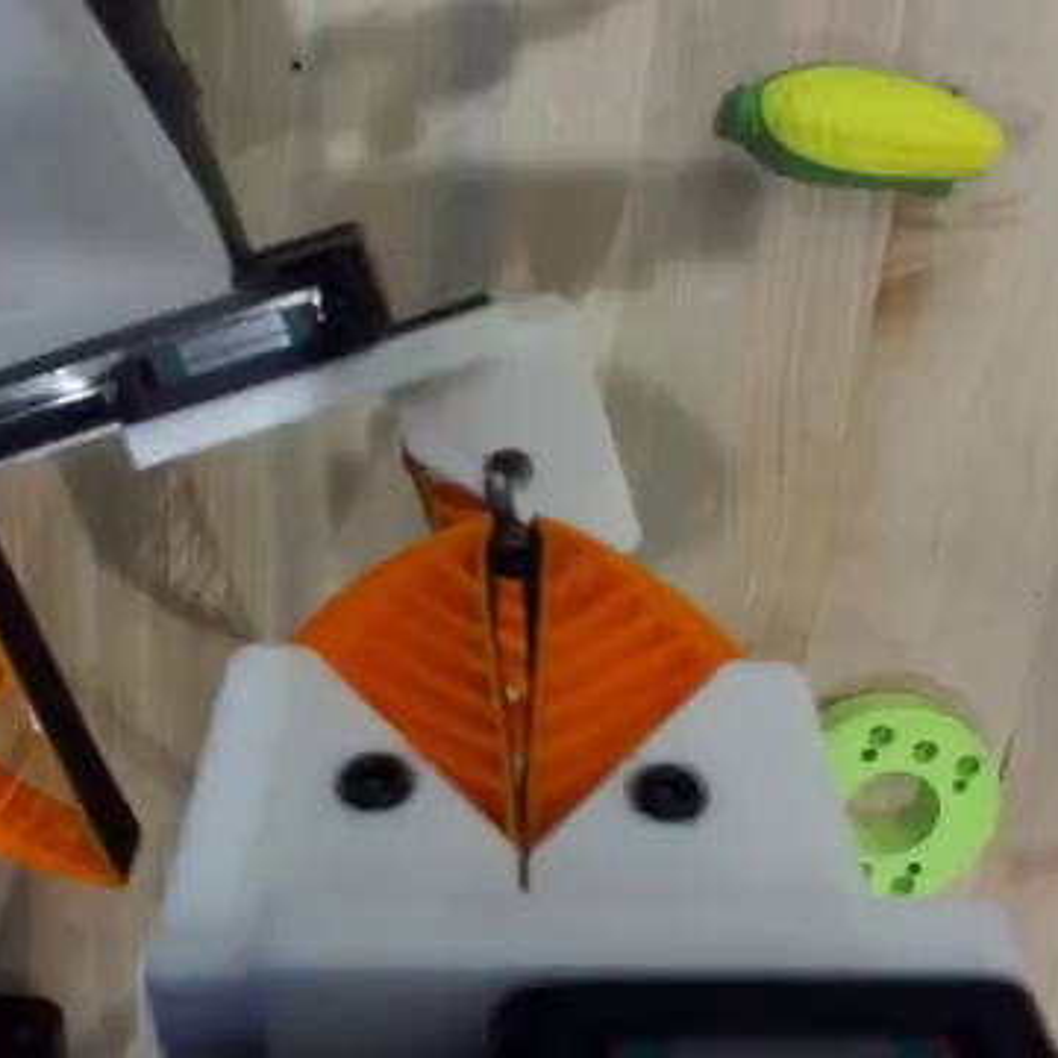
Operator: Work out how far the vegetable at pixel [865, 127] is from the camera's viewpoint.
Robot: 33.7 cm
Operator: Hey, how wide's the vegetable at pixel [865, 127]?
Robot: 3.5 cm
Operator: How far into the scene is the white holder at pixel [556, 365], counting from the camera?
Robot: 20.6 cm
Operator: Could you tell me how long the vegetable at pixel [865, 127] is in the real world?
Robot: 9.0 cm
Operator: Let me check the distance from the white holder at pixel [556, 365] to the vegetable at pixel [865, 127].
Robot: 19.1 cm
